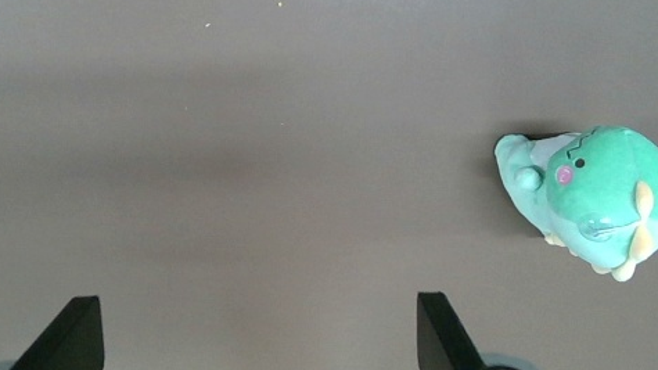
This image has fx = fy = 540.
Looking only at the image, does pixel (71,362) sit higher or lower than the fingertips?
Lower.

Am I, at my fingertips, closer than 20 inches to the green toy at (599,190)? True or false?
True.

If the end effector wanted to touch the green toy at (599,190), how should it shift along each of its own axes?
Right 10.4 inches, then down 1.6 inches, then forward 10.8 inches.

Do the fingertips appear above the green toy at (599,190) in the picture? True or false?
False.

